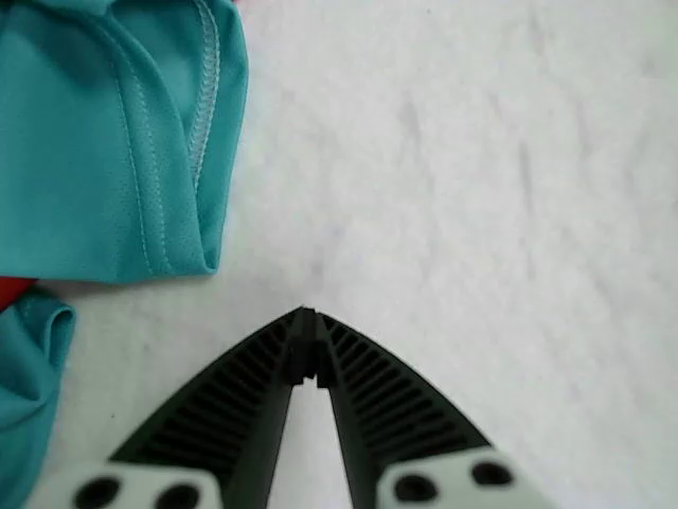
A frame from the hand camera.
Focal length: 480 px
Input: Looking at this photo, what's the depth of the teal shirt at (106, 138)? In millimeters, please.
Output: The teal shirt at (106, 138) sits about 142 mm away.
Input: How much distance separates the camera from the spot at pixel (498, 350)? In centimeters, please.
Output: I'd estimate 14.2 cm.
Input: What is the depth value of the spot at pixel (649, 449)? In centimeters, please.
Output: I'd say 13.6 cm.
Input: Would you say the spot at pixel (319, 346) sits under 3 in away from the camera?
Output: Nope
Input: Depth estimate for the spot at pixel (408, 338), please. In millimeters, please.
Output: Maybe 144 mm.
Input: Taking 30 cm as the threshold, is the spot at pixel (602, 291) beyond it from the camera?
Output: Nope
